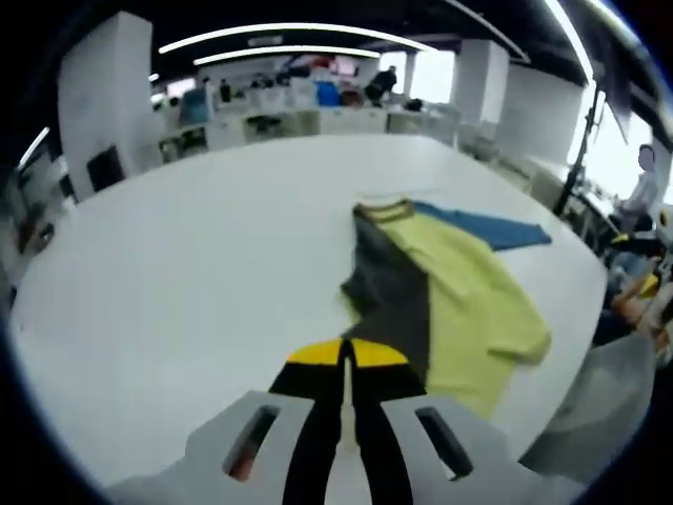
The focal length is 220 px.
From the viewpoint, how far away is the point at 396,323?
26.2 centimetres

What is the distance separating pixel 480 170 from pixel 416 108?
7.774 feet

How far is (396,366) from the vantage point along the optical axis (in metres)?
0.08

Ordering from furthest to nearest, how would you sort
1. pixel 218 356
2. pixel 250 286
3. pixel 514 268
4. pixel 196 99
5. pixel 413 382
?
pixel 196 99 > pixel 514 268 > pixel 250 286 > pixel 218 356 > pixel 413 382

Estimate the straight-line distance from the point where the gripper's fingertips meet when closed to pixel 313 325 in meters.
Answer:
0.15

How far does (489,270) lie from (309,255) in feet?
1.03

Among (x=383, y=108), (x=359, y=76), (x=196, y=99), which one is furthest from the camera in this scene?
(x=359, y=76)

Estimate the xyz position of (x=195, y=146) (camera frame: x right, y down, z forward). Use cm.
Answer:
(-228.9, -152.3, 261.3)

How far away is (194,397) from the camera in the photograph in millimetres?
165

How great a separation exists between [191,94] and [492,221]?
8.043 feet

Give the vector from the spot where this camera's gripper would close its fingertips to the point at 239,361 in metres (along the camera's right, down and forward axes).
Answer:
(-0.119, 0.083, 0.089)

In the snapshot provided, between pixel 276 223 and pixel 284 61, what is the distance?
6207mm

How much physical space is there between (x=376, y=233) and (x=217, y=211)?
0.35 m

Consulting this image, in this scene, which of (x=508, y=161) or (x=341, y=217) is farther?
(x=508, y=161)

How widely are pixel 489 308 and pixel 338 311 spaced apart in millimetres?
232

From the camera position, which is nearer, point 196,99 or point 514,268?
point 514,268

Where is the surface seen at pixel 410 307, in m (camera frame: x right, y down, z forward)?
(0.087, 0.081, 0.277)

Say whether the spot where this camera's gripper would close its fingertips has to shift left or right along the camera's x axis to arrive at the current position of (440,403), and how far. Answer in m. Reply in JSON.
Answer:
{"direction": "right", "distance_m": 0.032}

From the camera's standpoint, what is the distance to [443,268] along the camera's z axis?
0.34 meters

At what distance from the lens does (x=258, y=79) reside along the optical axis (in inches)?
170.51

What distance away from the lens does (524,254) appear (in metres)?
0.39

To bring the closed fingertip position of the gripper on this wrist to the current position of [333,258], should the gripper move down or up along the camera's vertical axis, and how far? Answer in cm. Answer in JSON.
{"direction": "up", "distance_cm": 3.2}

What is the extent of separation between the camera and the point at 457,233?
16.28 inches

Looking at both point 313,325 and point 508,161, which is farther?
point 508,161

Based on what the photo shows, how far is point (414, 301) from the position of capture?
286 millimetres

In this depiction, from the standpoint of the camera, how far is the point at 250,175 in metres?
0.58

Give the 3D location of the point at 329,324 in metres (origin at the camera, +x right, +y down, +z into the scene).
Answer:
(-0.018, 0.097, 0.265)
